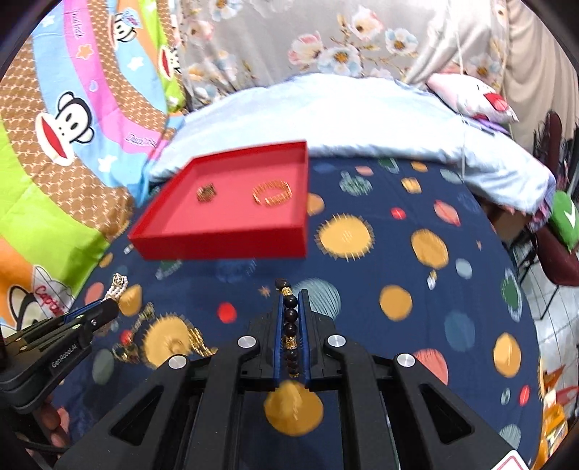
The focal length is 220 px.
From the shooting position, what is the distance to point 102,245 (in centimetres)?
33.7

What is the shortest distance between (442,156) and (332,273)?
374 mm

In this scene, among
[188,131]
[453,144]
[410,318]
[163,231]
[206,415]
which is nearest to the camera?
[206,415]

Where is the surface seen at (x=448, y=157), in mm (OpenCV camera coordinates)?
(335, -182, 367)

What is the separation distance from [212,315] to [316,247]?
0.463 ft

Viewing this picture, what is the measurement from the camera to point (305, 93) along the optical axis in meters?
0.818

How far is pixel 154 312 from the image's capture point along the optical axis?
22.5cm

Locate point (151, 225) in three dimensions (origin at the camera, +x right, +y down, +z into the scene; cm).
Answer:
(-21.9, -2.9, 30.3)

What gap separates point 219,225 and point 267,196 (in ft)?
0.289

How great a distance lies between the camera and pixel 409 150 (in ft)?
1.246

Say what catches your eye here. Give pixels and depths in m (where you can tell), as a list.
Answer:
- pearl bracelet (117, 286)
- red tray (217, 249): 0.252 m
- black bead bracelet (289, 317)

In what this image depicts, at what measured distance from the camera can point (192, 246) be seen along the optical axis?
252 mm

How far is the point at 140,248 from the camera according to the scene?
0.266 meters

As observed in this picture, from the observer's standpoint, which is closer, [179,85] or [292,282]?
[292,282]

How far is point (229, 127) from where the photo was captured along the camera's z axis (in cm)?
55.9

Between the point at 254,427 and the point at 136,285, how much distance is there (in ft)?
0.789

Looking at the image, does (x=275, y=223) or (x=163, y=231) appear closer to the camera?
(x=275, y=223)

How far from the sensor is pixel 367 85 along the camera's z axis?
0.823 metres
